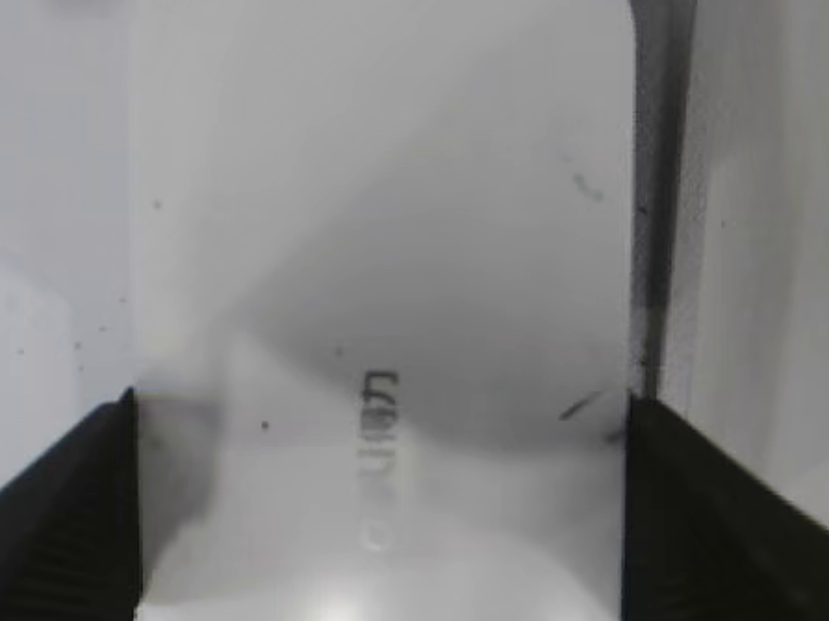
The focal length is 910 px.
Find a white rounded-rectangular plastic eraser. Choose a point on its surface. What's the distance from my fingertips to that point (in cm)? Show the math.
Where the fingertips would meet: pixel (376, 459), depth ≈ 12.1 cm
White rounded-rectangular plastic eraser: pixel (381, 227), depth ≈ 10.7 cm
Ahead = object depth − fingertip depth = 10.7 − 12.1 = -1.4 cm
Right of the fingertips ≈ 0.1 cm
Down from the fingertips ≈ -3.0 cm
Straight-line distance = √(ahead² + right² + down²) = √((-1.4)² + 0.1² + (-3.0)²) = 3.3 cm
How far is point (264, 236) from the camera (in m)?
0.107
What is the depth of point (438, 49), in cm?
10.5
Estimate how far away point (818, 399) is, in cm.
17.2
